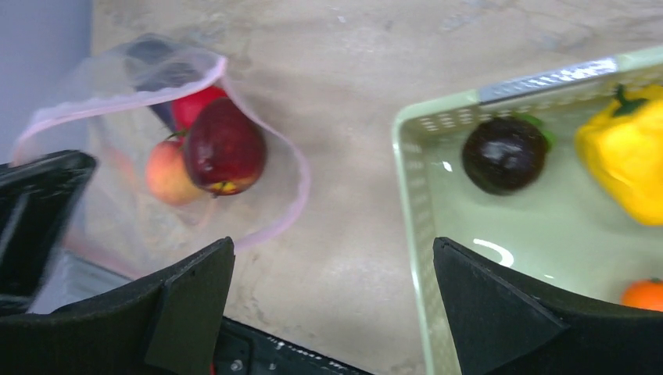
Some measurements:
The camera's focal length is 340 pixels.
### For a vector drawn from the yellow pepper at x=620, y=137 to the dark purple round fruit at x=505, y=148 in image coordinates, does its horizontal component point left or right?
left

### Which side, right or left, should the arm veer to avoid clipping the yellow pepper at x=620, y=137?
left

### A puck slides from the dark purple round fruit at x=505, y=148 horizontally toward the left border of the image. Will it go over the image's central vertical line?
yes

